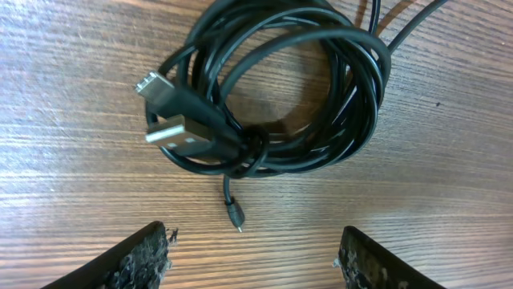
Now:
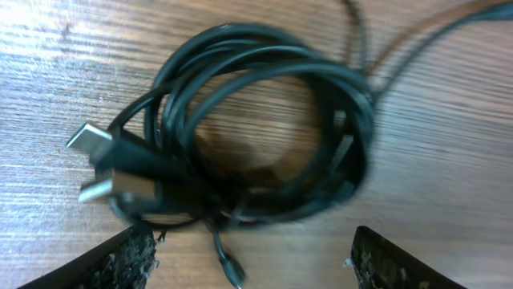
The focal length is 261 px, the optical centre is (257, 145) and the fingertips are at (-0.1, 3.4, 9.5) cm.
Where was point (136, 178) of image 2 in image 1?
[197, 125]
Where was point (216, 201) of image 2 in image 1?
[244, 149]
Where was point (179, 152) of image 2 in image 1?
[218, 103]
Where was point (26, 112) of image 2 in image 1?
[63, 56]
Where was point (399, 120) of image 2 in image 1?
[407, 74]
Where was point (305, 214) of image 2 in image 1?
[311, 167]
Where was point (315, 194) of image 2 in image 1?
[320, 148]
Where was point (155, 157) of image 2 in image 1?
[206, 107]
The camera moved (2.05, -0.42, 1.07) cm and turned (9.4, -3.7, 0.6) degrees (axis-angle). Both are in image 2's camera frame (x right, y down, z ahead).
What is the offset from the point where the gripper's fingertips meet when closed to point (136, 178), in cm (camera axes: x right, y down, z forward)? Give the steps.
Same point in image 1: (197, 125)
Lens distortion: small
Without the rotation = (197, 125) rotated by (-9.4, 3.7, -0.6) degrees = (215, 168)
Parallax in x = 215 - 136 = 79 px
Pixels from centre = 215 - 257 = -42 px
Depth = (focal length · move right - pixels from centre · move ahead) / parallax = (261 · 2.05 - (-42) · 1.07) / 79 = (535.05 - (-44.94)) / 79 = 579.99 / 79 = 7.3 cm
Right of the camera = (x - centre x) · depth / focal length = (136 - 257) · 7.3 / 261 = -3.4 cm
Down from the camera = (y - centre y) · depth / focal length = (178 - 145) · 7.3 / 261 = 0.9 cm
Offset = (right, down, depth) - fingertips = (-3.4, 0.9, 7.3) - (-0.1, 3.4, 9.5) = (-3.3, -2.5, -2.2) cm
Between the fingers? no
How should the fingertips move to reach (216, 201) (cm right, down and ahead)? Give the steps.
Same point in image 1: (244, 149)
Lens distortion: small
Without the rotation = (244, 149) rotated by (-9.4, 3.7, -0.6) degrees = (261, 192)
Parallax in x = 261 - 216 = 45 px
Pixels from centre = 261 - 257 = 4 px
Depth = (focal length · move right - pixels from centre · move ahead) / parallax = (261 · 2.05 - 4 · 1.07) / 45 = (535.05 - 4.28) / 45 = 530.77 / 45 = 11.8 cm
Right of the camera = (x - centre x) · depth / focal length = (216 - 257) · 11.8 / 261 = -1.9 cm
Down from the camera = (y - centre y) · depth / focal length = (201 - 145) · 11.8 / 261 = 2.5 cm
Offset = (right, down, depth) - fingertips = (-1.9, 2.5, 11.8) - (-0.1, 3.4, 9.5) = (-1.8, -0.9, 2.3) cm
Between the fingers? no
